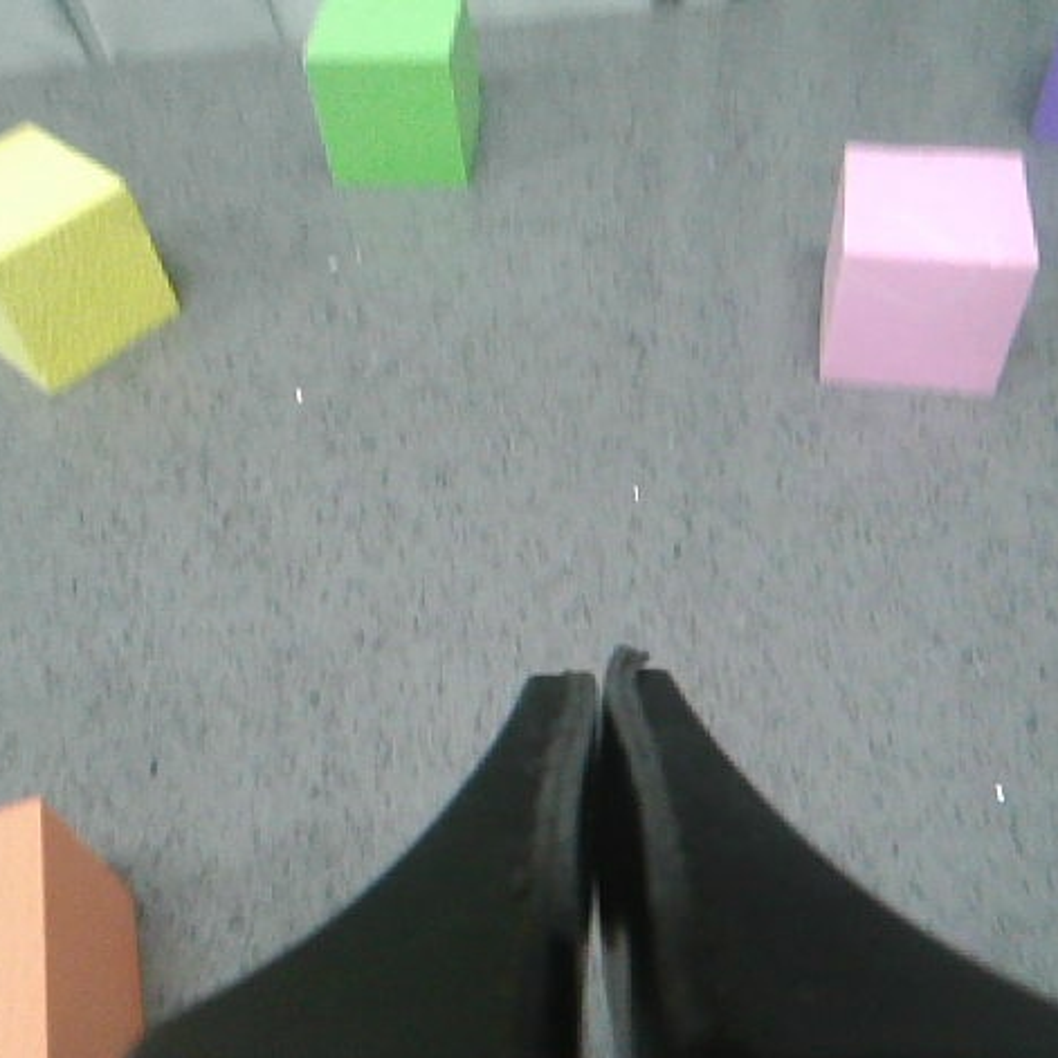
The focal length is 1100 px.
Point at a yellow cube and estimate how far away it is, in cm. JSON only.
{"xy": [28, 234], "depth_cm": 38.4}
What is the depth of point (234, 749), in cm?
32.2
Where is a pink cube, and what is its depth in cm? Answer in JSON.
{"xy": [933, 263], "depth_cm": 36.1}
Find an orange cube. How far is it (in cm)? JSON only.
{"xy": [7, 976], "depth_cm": 22.5}
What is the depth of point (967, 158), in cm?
39.2
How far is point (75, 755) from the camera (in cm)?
32.3
